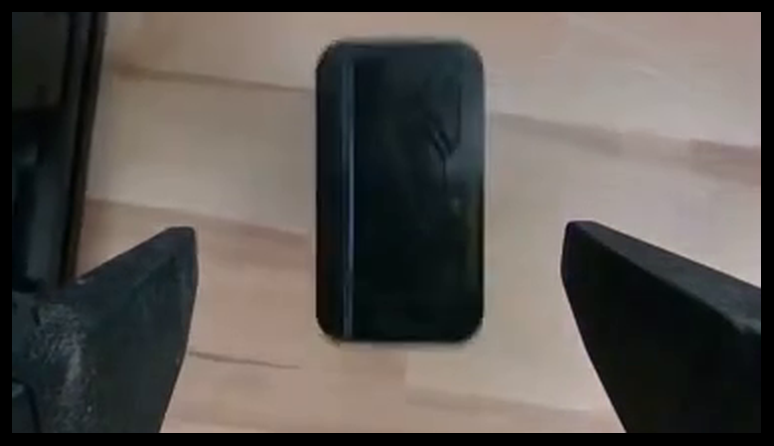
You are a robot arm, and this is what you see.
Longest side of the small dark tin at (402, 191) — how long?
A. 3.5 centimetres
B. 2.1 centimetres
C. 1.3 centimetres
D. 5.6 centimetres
D.
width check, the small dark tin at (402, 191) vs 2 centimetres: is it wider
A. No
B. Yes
B.
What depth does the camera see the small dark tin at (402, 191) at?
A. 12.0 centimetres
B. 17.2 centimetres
A.
